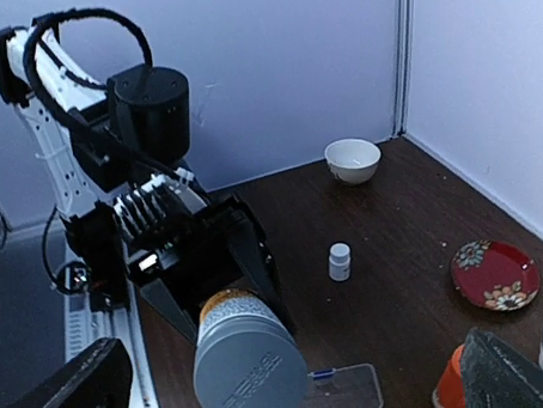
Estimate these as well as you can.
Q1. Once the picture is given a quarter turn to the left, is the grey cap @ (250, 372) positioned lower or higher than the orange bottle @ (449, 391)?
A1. lower

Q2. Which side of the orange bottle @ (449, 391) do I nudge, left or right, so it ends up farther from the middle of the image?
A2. left

